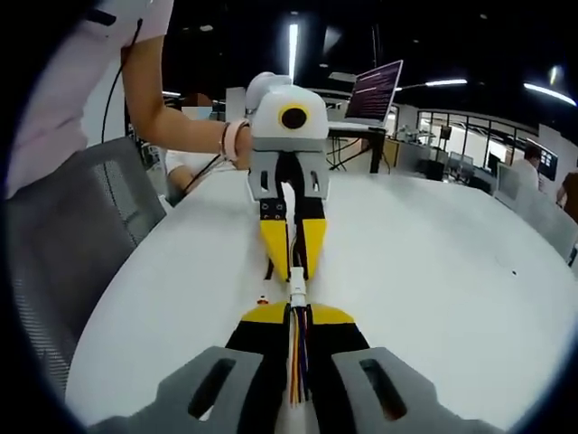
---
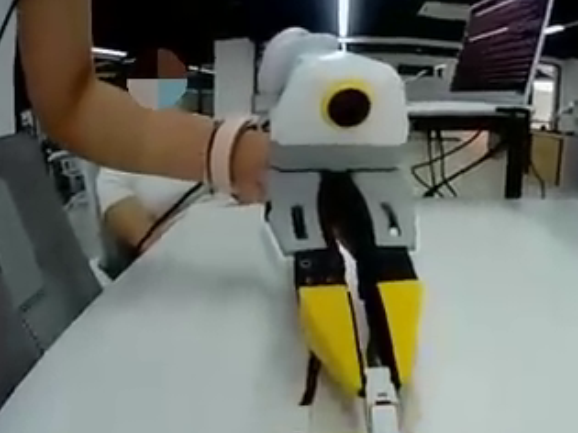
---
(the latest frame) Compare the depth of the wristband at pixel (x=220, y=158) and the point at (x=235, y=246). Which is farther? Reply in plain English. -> I'd go with the point at (x=235, y=246).
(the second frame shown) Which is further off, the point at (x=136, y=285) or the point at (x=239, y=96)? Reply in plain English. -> That would be the point at (x=239, y=96).
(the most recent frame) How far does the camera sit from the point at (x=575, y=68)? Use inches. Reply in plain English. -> Roughly 175.2 in from the viewpoint.
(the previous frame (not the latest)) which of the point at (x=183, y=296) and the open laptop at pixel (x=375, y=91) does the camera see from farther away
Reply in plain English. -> The open laptop at pixel (x=375, y=91), it's more distant.
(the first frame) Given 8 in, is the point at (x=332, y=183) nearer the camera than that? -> No
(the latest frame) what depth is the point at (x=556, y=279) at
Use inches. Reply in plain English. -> The depth is 10.7 in.
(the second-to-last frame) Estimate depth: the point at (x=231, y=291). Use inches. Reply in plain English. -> It's 6.4 in away.
